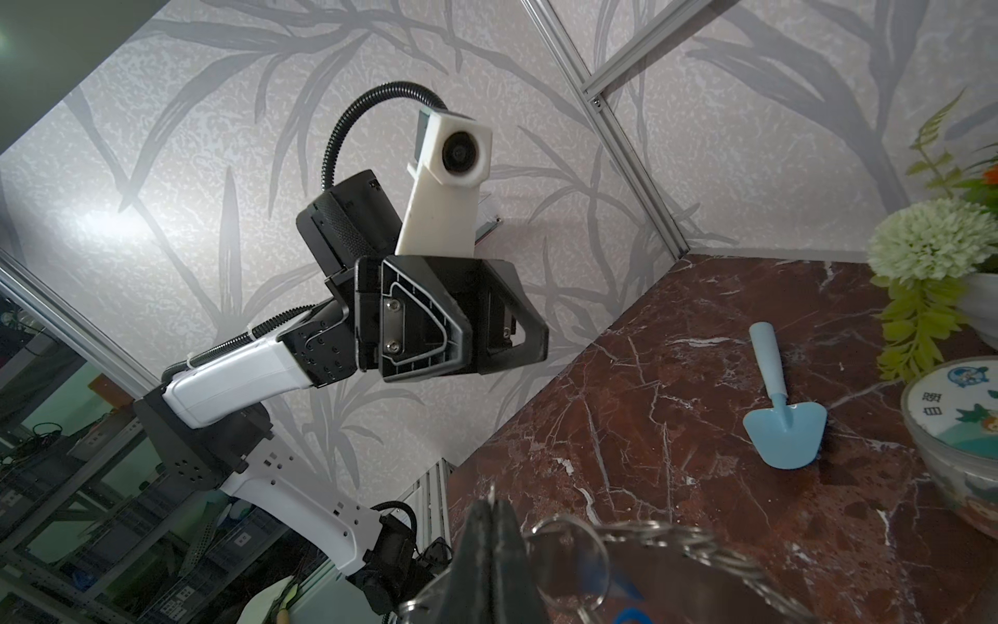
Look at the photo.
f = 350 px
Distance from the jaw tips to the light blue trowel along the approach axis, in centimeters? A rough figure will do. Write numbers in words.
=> twenty-two centimetres
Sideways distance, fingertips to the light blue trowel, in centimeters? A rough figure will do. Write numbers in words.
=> thirty-two centimetres to the right
